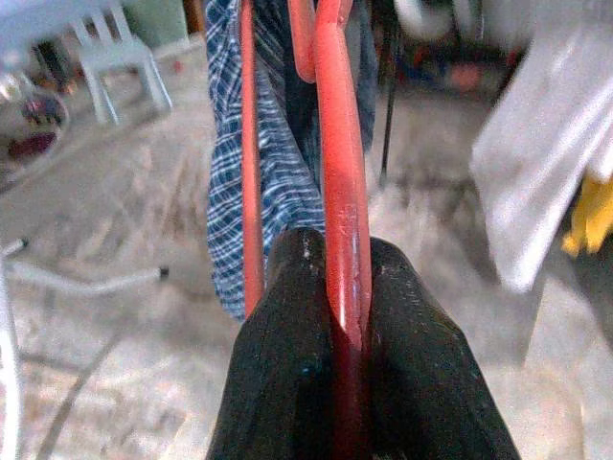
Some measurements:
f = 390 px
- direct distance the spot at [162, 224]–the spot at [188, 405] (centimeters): 62.1
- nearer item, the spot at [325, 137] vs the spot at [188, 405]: spot at [325, 137]
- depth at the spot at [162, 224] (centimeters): 126.6
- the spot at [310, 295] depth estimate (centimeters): 6.4
